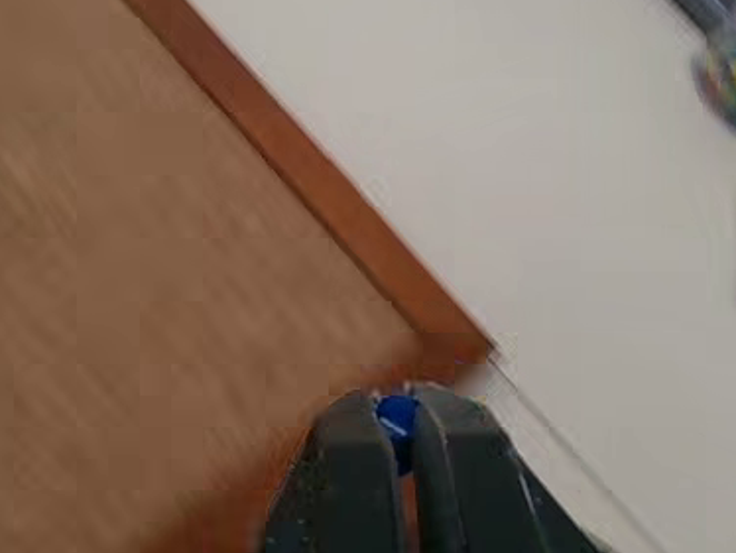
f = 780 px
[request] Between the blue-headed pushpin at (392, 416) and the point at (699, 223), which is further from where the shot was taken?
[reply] The point at (699, 223)
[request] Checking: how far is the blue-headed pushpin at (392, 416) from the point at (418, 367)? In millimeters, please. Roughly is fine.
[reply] 115 millimeters
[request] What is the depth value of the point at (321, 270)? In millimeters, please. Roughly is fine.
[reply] 212 millimeters
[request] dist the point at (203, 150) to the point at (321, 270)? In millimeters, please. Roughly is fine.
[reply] 48 millimeters
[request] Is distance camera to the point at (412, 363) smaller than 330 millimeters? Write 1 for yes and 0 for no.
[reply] 1
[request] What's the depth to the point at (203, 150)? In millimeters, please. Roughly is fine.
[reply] 218 millimeters
